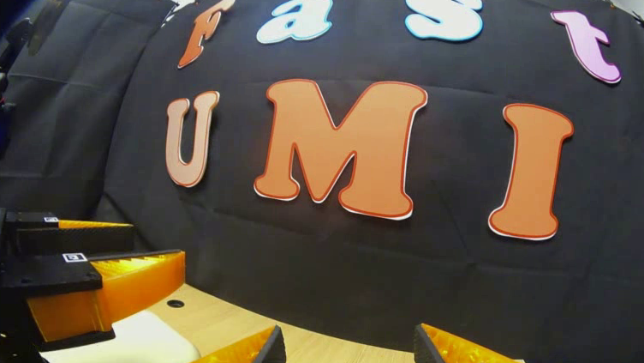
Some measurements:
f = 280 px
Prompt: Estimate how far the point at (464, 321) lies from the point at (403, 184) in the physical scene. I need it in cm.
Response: 37.3

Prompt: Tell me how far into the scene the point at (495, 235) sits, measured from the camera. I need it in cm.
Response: 45.3

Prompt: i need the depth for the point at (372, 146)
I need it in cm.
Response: 55.2

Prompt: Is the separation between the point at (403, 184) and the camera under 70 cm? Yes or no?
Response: Yes.

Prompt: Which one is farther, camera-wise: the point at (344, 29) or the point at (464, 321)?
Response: point at (344, 29)

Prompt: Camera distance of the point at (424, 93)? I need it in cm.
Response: 51.4

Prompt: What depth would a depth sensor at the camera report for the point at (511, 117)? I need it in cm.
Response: 44.3

